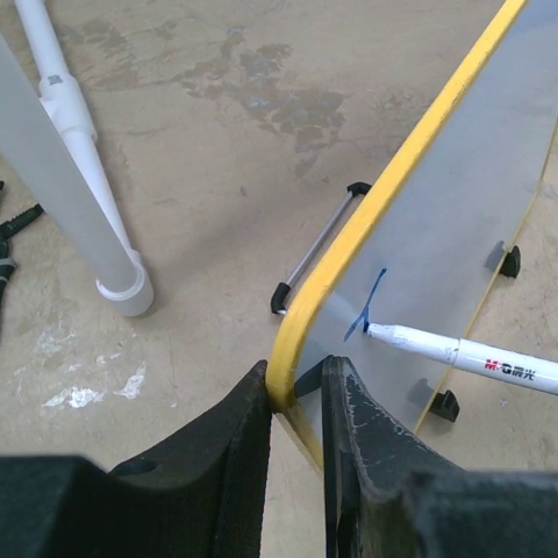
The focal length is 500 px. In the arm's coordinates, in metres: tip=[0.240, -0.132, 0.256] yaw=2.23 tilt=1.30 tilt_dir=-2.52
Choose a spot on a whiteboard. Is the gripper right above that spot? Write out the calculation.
Whiteboard: pixel (428, 233)
Where the gripper would land: (305, 365)
Offset right in the image ≈ 0.046 m
Offset up in the image ≈ 0.056 m
Image right, in the arm's axes = (cos(yaw), sin(yaw)) = (cos(2.23), sin(2.23)) = (-0.612, 0.790)
Image up, in the arm's axes = (-sin(yaw), cos(yaw)) = (-0.790, -0.612)
Move = offset right × image right + offset up × image up = 0.046 × (-0.612, 0.790) + 0.056 × (-0.790, -0.612) = (-0.072, 0.002) m
New position = tip + move = (0.240, -0.132) + (-0.072, 0.002) = (0.168, -0.130) m
Distance to move = √((-0.072)² + 0.002²) = 0.072 m
Lined up (within 0.02 m)? 0.072 ≥ 0.02, so no
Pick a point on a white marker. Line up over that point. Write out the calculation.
White marker: pixel (548, 377)
Where the gripper would land: (305, 365)
Offset right in the image ≈ 0.072 m
Offset up in the image ≈ -0.003 m
Image right, in the arm's axes = (cos(yaw), sin(yaw)) = (cos(2.23), sin(2.23)) = (-0.612, 0.790)
Image up, in the arm's axes = (-sin(yaw), cos(yaw)) = (-0.790, -0.612)
Move = offset right × image right + offset up × image up = 0.072 × (-0.612, 0.790) + (-0.003) × (-0.790, -0.612) = (-0.042, 0.059) m
New position = tip + move = (0.240, -0.132) + (-0.042, 0.059) = (0.198, -0.073) m
Distance to move = √((-0.042)² + 0.059²) = 0.072 m
Lined up already (within 0.02 m)? 0.072 ≥ 0.02, so no
